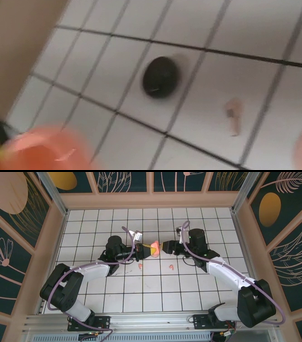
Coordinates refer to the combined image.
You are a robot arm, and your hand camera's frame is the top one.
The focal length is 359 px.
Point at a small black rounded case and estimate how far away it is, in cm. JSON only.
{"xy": [160, 77], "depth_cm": 39.2}
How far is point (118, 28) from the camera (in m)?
0.53
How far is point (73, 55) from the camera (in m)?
0.58
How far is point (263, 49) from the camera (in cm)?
34.0
